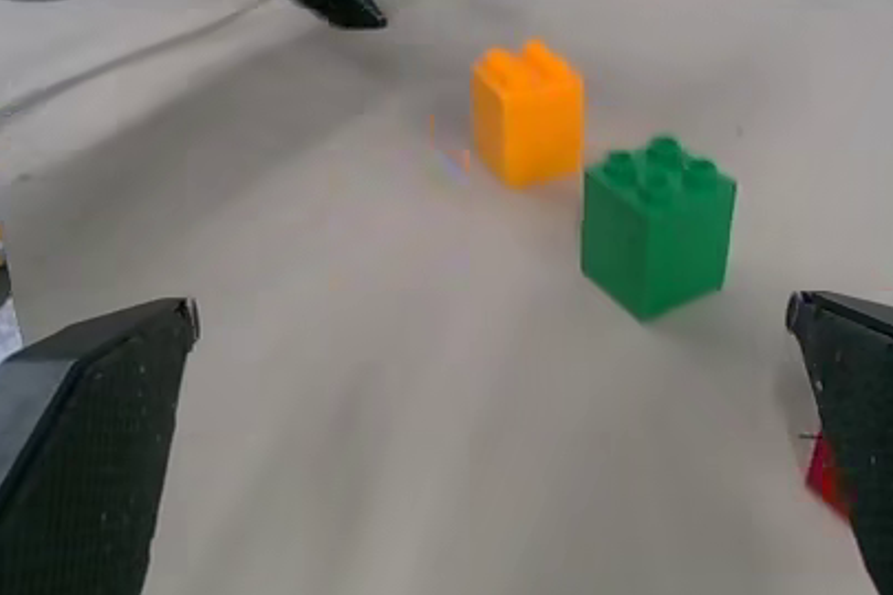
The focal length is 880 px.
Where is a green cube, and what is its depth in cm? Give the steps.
Location: (658, 206)
Edge pixels: (653, 317), (662, 138)
Apparent size = sqrt((662 - 653)**2 + (317 - 138)**2) = 179 px
Actual size ~ 5.2 cm
Distance = focal length * actual size / apparent size = 880 * 5.2 / 179 = 25.6 cm
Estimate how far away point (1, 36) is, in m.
0.470
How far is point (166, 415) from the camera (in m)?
0.091
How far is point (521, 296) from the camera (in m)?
0.270
